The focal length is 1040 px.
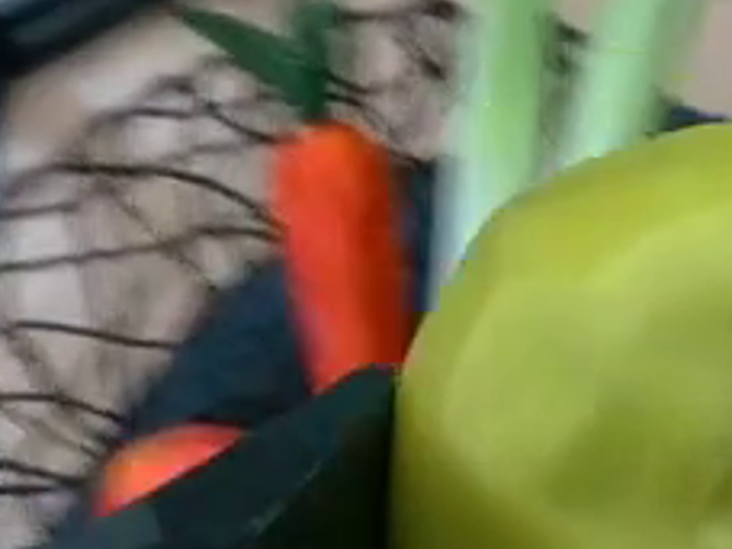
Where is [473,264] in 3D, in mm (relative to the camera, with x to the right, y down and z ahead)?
(10, -1, 98)

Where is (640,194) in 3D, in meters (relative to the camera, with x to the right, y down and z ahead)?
(0.025, -0.007, 0.092)

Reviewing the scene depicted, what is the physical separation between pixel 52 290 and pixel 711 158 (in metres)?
0.486

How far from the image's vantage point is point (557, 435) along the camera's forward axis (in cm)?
8.3

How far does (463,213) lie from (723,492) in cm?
19.6

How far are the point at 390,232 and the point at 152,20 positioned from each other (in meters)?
0.377

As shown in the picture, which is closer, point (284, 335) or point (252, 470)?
point (252, 470)

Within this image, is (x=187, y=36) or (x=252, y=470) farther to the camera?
(x=187, y=36)

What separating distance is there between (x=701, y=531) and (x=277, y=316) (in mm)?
364

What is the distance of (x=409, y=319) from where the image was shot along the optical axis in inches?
13.96

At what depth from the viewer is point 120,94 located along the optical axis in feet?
2.091

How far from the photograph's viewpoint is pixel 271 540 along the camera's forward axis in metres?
0.077

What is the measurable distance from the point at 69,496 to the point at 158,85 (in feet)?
0.876

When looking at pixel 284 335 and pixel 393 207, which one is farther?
pixel 284 335

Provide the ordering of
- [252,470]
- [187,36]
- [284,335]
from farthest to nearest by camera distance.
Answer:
[187,36] → [284,335] → [252,470]

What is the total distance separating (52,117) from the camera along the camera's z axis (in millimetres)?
659

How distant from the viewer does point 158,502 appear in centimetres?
7.8

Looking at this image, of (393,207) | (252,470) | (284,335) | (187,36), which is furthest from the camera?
(187,36)

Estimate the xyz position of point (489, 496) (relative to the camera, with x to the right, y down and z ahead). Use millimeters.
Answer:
(10, 18, 85)

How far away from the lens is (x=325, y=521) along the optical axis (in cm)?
8.6

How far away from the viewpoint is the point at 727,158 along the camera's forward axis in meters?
0.092

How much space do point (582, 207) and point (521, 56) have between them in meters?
0.177

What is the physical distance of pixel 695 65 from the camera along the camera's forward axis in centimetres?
41.9
